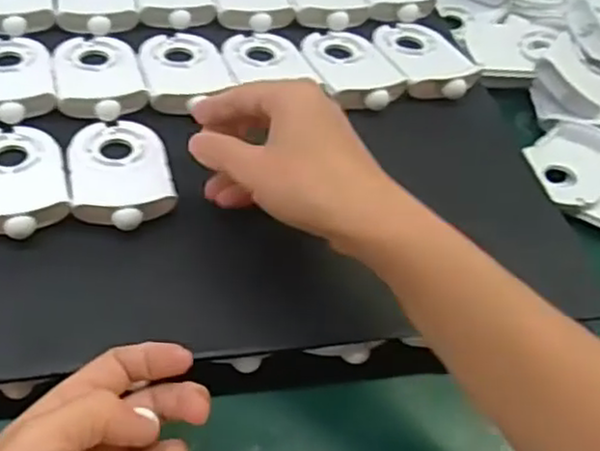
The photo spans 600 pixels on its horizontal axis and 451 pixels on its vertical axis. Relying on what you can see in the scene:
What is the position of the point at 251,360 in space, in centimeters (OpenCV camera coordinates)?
(-2.7, 7.2, 37.6)

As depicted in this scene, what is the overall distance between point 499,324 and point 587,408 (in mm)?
44

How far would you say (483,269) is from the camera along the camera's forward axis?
12.10 inches

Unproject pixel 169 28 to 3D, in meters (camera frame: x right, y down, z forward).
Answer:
(-0.098, -0.146, 0.512)

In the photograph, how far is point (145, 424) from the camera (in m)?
0.29

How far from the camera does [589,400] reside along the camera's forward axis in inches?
11.41

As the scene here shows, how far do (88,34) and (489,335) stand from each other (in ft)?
1.15

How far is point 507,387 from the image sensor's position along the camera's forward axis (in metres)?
0.31

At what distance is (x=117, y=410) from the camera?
0.28m

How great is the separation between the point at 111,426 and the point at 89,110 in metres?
0.23

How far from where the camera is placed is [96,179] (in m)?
0.40

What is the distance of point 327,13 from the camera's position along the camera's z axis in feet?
1.78

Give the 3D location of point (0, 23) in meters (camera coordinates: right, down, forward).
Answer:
(-0.213, -0.143, 0.476)

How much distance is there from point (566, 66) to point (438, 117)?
0.13 meters

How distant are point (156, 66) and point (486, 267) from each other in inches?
10.95

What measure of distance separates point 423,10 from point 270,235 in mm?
261

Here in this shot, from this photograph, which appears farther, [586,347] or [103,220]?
[103,220]

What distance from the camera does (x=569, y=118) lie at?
1.801 feet

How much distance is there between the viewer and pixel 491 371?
0.32 meters
